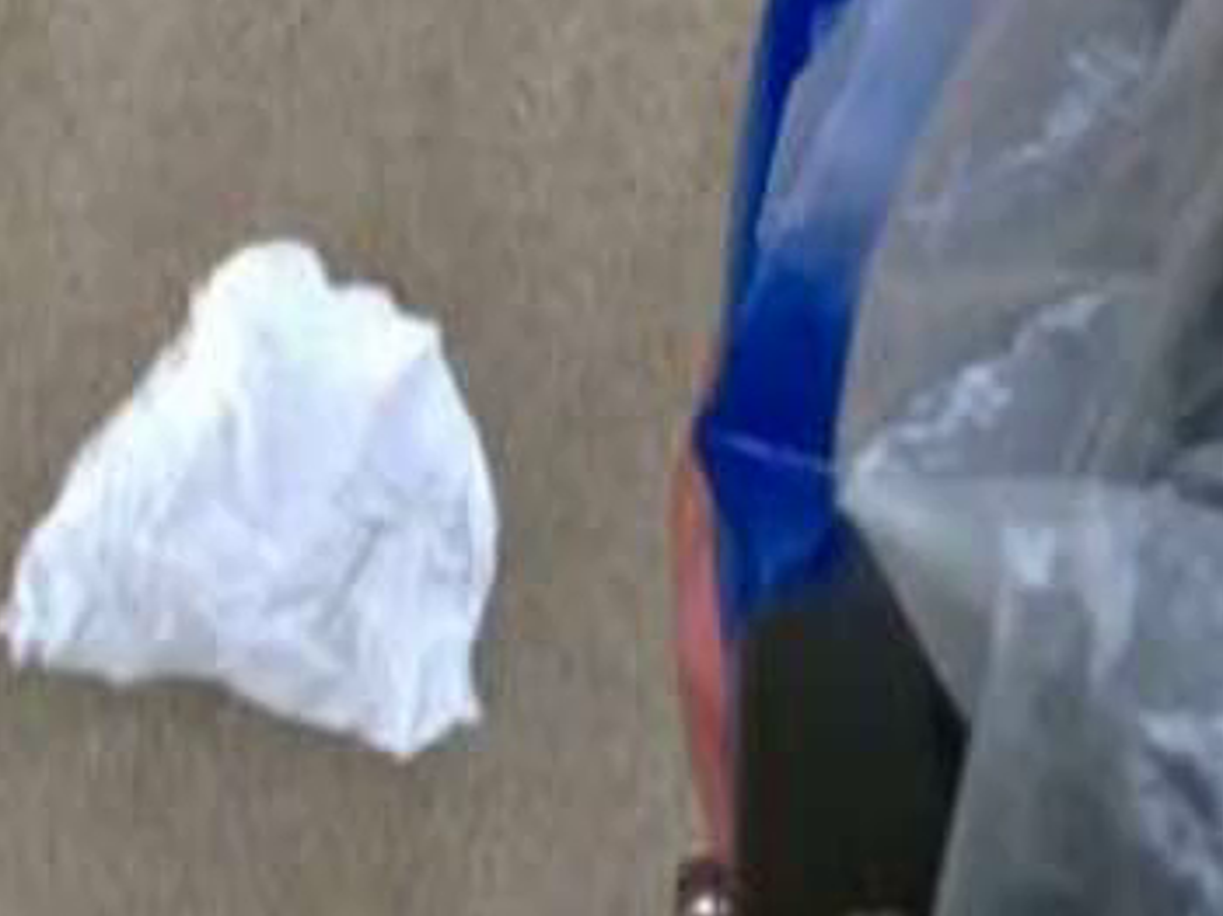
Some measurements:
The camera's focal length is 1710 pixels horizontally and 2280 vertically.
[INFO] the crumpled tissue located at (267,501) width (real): 9.8cm
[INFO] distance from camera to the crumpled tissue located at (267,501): 39.6cm
